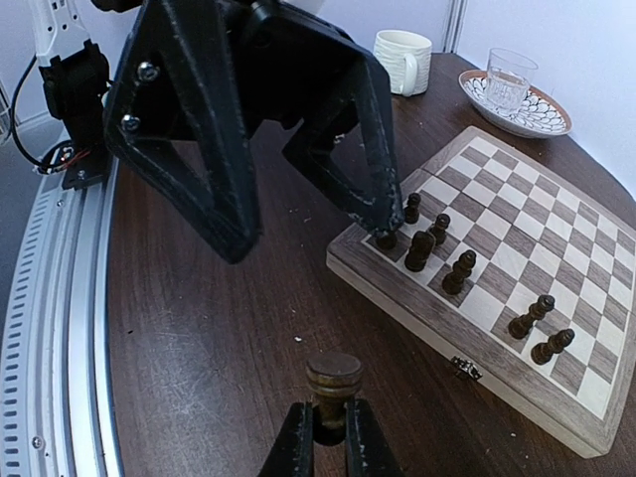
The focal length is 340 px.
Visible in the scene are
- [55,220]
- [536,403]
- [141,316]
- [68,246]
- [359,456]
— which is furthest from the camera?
[55,220]

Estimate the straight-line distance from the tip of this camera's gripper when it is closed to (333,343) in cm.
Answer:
15.3

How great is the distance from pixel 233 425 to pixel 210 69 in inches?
8.44

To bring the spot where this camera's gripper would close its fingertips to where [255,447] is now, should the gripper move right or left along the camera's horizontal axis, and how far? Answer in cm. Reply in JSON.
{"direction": "left", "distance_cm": 4.6}

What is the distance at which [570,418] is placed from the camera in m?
0.17

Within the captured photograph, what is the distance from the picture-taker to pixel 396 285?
24.8cm

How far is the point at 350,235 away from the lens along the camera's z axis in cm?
27.8

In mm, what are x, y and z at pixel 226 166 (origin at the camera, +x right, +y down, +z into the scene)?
(-24, -17, 79)

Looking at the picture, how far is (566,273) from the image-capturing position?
25.4 cm

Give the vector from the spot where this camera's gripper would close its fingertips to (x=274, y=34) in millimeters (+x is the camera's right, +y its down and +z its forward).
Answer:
(-20, -132, 21)

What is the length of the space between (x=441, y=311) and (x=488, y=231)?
101mm

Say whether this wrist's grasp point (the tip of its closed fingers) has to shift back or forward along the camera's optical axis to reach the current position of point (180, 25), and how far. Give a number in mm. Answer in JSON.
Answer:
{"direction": "back", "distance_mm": 20}

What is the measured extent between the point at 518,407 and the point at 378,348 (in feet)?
0.40

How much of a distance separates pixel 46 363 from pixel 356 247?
0.29 m

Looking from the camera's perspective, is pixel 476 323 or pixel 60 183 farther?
pixel 60 183

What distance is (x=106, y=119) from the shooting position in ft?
0.34

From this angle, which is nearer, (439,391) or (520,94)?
(439,391)

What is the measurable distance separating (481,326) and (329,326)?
0.12 metres

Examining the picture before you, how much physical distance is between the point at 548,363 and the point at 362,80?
0.767ft

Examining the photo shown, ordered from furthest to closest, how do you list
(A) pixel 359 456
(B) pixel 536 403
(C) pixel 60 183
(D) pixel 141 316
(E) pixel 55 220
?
(C) pixel 60 183
(E) pixel 55 220
(D) pixel 141 316
(B) pixel 536 403
(A) pixel 359 456

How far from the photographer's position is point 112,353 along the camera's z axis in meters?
0.22

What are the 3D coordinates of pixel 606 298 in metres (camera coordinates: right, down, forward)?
(0.267, 0.059, 0.235)

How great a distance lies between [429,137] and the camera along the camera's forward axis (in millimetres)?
422

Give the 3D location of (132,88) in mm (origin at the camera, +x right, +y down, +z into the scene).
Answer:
(-62, -48, 91)

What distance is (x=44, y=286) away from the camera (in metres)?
0.25

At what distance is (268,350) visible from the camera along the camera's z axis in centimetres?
23.8

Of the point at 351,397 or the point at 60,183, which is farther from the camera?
the point at 60,183
